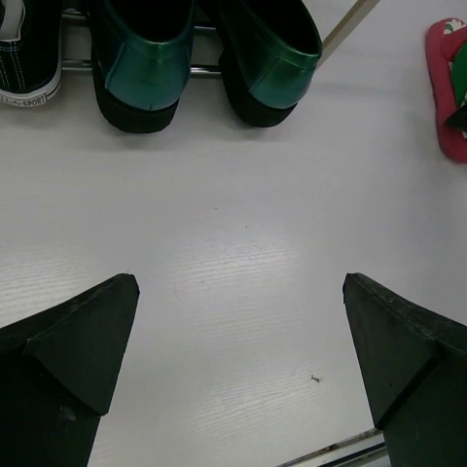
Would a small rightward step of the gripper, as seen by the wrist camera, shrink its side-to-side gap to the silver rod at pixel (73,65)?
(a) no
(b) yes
a
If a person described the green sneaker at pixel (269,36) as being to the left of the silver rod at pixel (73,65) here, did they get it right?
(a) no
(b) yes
a
